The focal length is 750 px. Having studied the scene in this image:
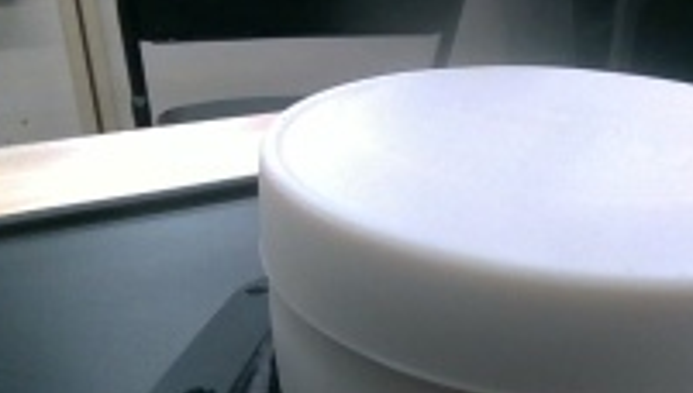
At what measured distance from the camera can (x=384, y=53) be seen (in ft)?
5.575

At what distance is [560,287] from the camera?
4.8 cm

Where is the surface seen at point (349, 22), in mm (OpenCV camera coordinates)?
(8, -226, 1024)

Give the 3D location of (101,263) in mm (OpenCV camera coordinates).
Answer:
(-111, 32, 365)

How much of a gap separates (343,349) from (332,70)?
5.357ft

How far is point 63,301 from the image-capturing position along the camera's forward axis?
0.335 metres

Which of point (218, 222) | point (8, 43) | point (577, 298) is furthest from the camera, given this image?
point (8, 43)

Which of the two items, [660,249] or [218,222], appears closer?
[660,249]

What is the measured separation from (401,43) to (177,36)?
80.0 cm

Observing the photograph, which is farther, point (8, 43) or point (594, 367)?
point (8, 43)

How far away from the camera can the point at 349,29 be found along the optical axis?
1036 millimetres

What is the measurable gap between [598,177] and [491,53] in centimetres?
173.8

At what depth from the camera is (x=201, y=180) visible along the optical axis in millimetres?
464

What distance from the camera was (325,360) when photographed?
0.062 m

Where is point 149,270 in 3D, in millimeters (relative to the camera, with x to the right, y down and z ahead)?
(-88, 35, 358)

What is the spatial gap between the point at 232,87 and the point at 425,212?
5.109 feet

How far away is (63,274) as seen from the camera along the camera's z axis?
0.356 meters

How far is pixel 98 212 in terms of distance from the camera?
0.408m

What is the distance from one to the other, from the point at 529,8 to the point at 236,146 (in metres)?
1.058

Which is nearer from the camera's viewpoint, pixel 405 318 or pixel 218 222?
pixel 405 318

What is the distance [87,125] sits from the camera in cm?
151.0

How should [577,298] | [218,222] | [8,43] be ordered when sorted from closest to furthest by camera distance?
[577,298]
[218,222]
[8,43]
